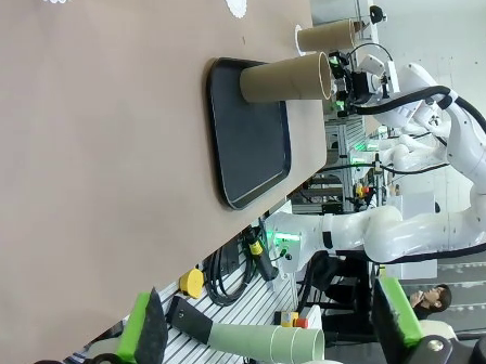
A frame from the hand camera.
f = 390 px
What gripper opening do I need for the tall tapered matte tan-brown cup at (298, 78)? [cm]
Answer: Roughly 6.8 cm
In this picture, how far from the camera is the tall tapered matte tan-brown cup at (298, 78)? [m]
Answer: Roughly 0.672 m
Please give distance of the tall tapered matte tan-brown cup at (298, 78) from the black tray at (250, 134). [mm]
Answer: Roughly 154 mm
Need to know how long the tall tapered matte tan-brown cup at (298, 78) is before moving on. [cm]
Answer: Roughly 16.9 cm
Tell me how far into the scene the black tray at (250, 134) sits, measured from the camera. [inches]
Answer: Roughly 29.7 in
